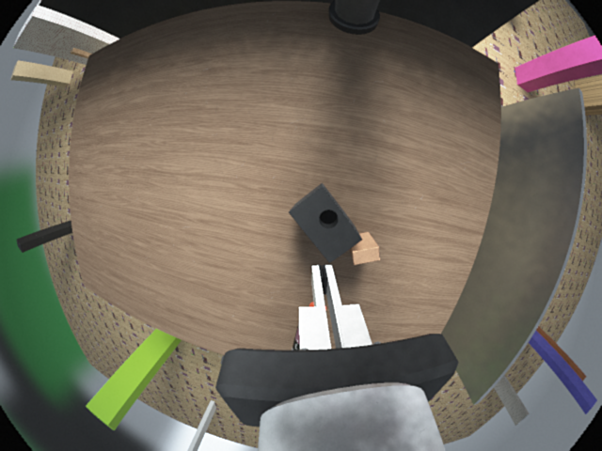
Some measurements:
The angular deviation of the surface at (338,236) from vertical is 90°.
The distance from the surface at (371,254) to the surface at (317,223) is 8.4 centimetres.
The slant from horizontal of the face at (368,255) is 1°.
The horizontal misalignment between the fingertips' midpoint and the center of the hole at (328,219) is 2.6 centimetres.
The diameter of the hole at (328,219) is 2.4 centimetres.
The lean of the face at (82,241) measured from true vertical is 90°.
